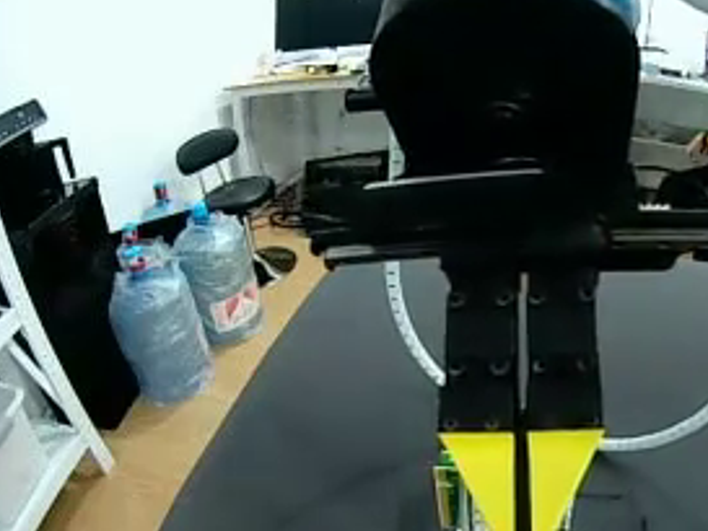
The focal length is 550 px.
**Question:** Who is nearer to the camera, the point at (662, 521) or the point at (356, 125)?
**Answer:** point at (662, 521)

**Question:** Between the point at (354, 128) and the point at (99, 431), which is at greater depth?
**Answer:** point at (354, 128)

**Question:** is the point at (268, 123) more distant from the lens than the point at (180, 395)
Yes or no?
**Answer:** yes

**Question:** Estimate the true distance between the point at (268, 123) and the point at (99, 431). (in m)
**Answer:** 2.0

